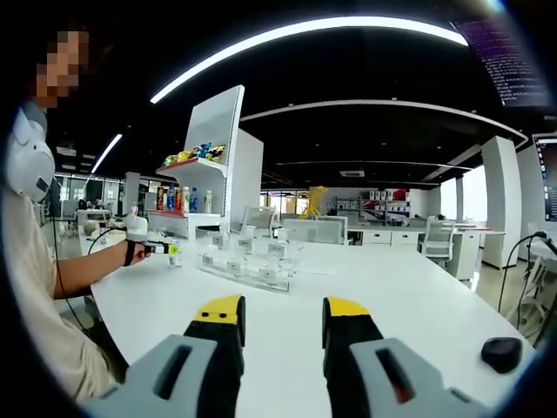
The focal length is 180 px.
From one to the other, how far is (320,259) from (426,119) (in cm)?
353.1

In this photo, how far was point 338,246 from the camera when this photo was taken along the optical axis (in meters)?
1.117

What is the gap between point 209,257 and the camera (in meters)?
0.550

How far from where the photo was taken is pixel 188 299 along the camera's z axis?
33.9cm

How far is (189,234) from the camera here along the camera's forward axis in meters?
1.049

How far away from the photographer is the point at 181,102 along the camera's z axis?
2.553 meters

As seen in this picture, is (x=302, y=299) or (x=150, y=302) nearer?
(x=150, y=302)

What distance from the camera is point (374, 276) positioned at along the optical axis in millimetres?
540

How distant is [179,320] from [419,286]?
61.5 cm

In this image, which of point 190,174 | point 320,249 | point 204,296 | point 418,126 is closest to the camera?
point 204,296

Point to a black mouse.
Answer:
(506, 353)

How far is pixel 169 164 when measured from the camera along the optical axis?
1.387 m

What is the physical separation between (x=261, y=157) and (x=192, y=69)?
2.720m

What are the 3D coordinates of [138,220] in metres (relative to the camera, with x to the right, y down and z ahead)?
(-0.410, 0.031, 0.391)

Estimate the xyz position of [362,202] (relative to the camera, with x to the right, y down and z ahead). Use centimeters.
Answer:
(232.5, -22.0, 519.2)

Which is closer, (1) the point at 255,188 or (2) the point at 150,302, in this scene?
(2) the point at 150,302

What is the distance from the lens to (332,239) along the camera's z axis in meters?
1.292

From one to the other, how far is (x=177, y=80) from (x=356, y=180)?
5.250 m
